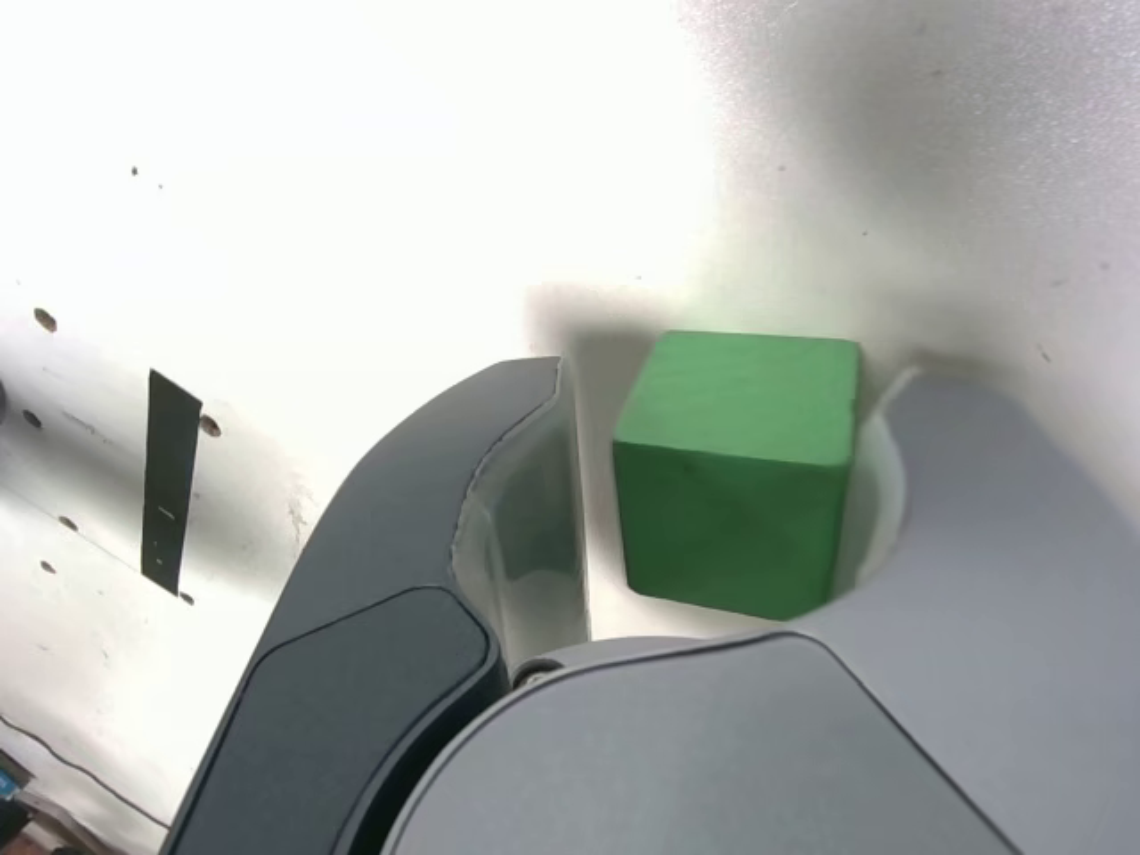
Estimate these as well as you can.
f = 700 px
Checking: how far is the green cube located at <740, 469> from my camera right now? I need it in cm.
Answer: about 11.1 cm
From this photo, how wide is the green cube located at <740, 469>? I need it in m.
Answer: about 0.037 m
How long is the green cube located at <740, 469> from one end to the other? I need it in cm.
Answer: about 5.4 cm
